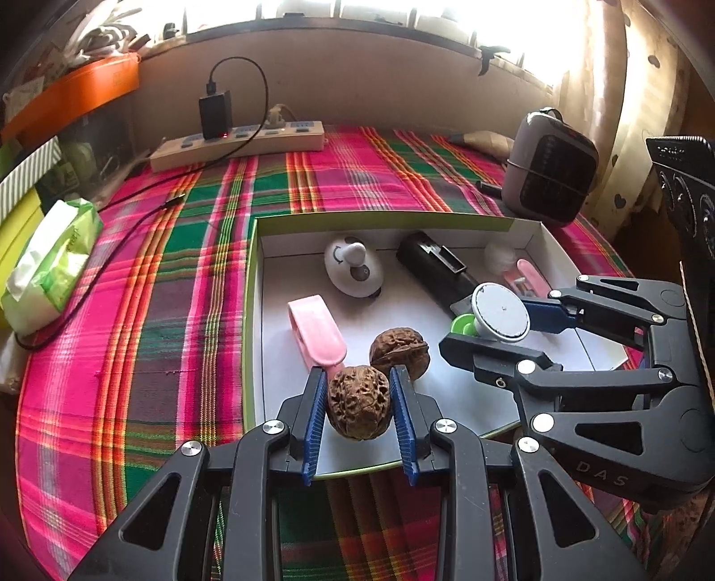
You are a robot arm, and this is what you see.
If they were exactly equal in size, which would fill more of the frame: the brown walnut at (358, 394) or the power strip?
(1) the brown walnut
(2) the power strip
(1)
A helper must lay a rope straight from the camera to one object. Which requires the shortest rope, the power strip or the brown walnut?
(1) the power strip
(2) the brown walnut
(2)
